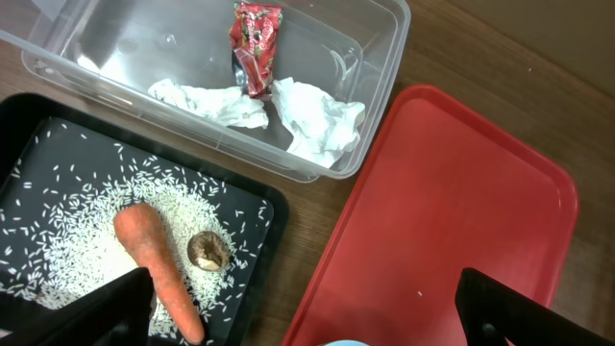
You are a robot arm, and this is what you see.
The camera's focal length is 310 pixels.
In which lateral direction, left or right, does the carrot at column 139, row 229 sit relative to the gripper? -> left
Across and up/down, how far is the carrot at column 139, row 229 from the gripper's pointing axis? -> left 15.0 centimeters, then down 9.4 centimeters
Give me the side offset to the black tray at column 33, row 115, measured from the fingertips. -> left 26.1 centimeters
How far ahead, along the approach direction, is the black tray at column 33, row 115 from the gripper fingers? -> 21.6 centimeters
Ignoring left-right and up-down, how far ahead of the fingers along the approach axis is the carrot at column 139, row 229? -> 15.6 centimeters
